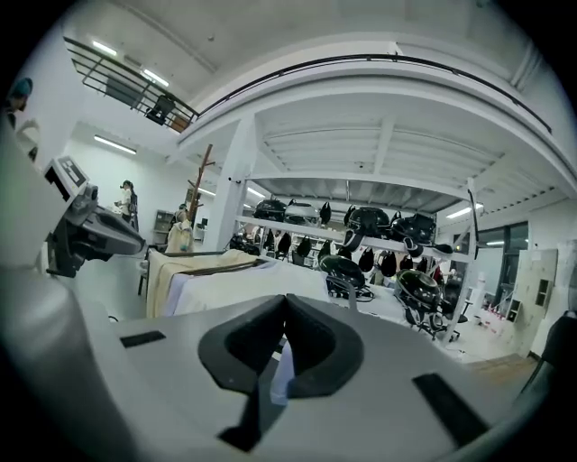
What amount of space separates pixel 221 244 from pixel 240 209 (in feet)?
1.293

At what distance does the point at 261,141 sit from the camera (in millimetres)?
1500

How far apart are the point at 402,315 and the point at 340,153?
2.379m

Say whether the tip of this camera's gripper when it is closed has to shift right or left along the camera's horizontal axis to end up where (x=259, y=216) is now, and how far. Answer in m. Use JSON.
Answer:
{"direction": "left", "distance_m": 0.261}

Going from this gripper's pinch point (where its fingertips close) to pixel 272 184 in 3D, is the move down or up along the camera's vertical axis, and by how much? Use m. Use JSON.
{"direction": "up", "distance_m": 0.525}

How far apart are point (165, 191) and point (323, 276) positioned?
15.984 ft

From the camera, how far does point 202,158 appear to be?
3055 mm

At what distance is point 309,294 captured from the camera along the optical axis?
0.394 m

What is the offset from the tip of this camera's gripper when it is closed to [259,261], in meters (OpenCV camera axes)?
(-0.149, 0.122, 0.588)

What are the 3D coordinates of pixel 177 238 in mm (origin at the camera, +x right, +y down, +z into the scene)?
(-931, 90, 948)

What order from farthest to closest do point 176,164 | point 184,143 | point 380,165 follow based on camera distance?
point 176,164, point 184,143, point 380,165

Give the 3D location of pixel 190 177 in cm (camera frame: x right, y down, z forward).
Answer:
(-332.3, -171.3, 387.4)

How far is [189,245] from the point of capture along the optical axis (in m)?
0.992

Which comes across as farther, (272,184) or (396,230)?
(272,184)

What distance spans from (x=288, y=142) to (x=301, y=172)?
4.862ft

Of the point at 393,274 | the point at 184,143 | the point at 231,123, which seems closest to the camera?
the point at 393,274

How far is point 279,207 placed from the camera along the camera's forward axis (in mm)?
1286

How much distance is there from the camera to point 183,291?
10.44 inches

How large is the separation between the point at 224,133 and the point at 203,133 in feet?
1.656

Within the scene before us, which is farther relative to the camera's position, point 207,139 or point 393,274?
point 207,139

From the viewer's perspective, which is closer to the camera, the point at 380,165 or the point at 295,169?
the point at 380,165

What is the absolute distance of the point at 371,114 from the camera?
1.182 m

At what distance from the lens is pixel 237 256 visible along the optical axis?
70.2cm

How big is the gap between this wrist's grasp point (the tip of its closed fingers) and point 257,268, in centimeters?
46.5

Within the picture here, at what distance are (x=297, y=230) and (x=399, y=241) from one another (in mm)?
737

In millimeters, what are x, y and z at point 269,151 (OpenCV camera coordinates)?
(-380, -1473, 2401)

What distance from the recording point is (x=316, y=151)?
2.215m
